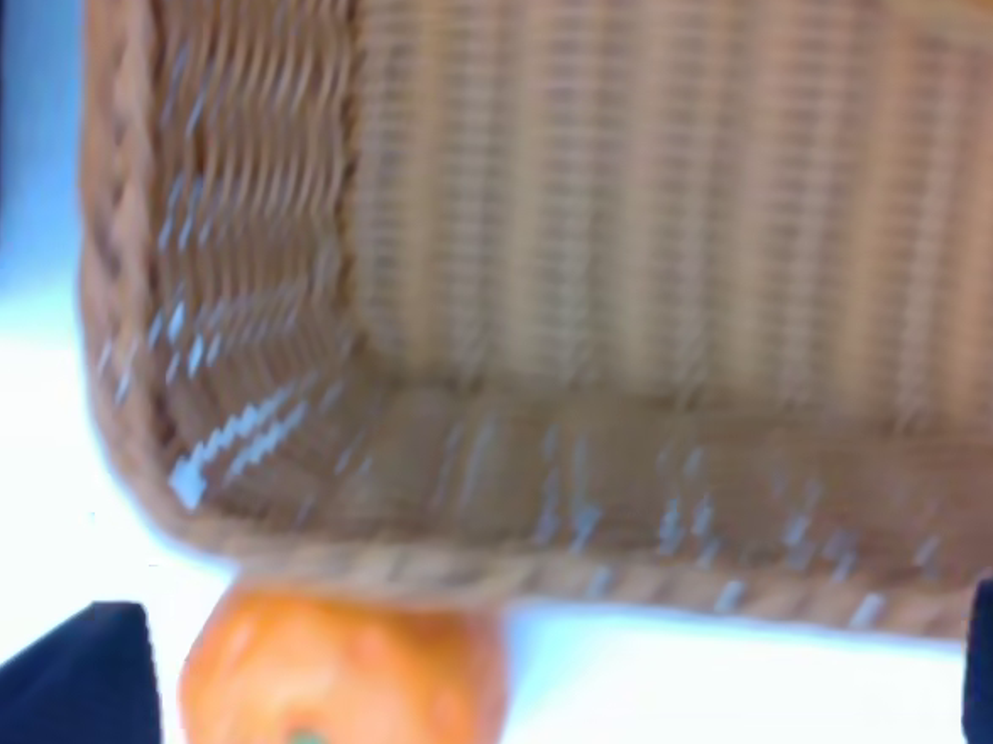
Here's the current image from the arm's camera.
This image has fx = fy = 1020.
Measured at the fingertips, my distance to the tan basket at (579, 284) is 12.6 cm.
